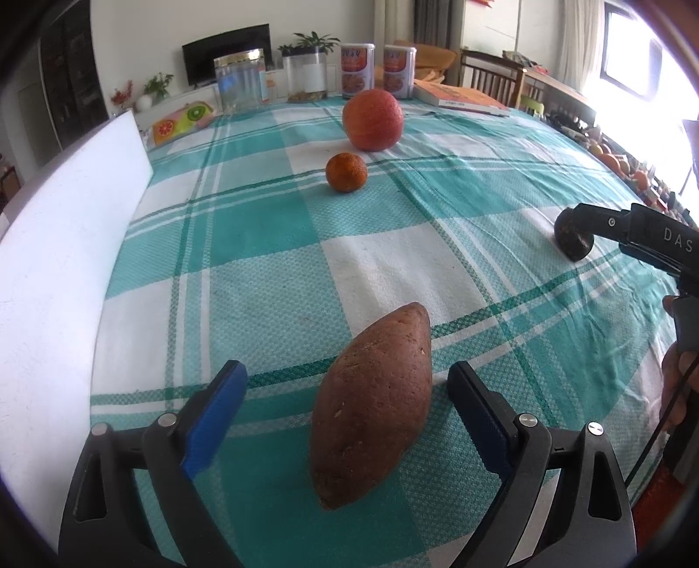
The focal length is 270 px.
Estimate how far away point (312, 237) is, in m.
0.172
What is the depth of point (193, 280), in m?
0.152
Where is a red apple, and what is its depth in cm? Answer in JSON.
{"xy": [372, 119], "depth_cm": 21.7}
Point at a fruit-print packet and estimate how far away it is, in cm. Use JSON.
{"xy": [183, 122], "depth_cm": 33.7}
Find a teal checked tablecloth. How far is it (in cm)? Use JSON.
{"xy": [262, 227], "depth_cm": 18.0}
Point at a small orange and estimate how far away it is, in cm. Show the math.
Location: (346, 171)
Edge pixels: (325, 173), (368, 173)
Apparent size = 368 - 325 = 43 px
Real size: about 3.2 cm
Depth = focal length * real size / apparent size = 270 * 3.2 / 43 = 20.1 cm
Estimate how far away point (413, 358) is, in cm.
9.0
